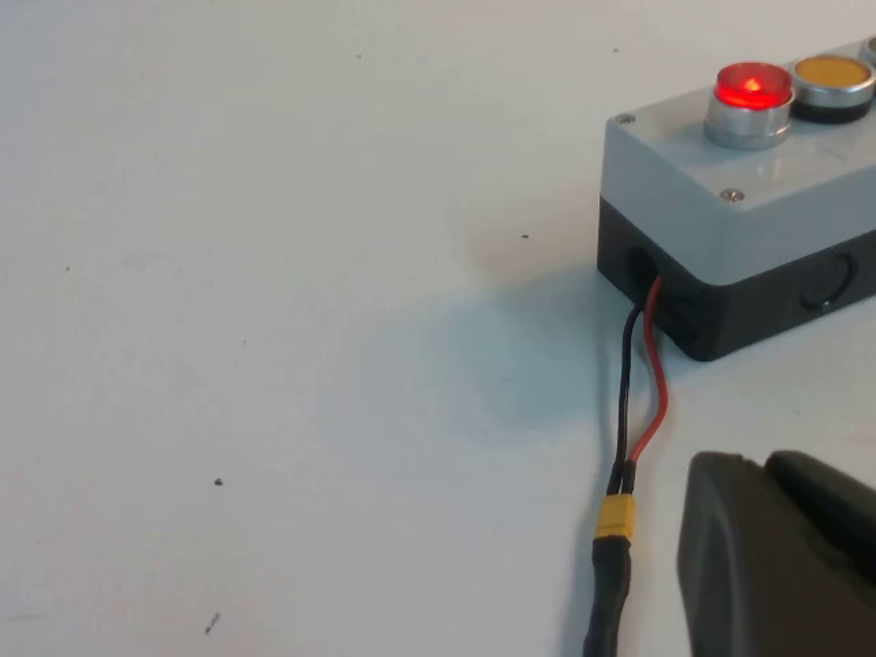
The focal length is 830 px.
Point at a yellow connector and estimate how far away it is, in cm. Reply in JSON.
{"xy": [613, 519], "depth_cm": 24.4}
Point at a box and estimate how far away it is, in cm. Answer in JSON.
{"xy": [767, 207], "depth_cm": 25.0}
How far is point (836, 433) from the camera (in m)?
0.264
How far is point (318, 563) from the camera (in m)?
0.251
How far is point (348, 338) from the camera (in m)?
0.325
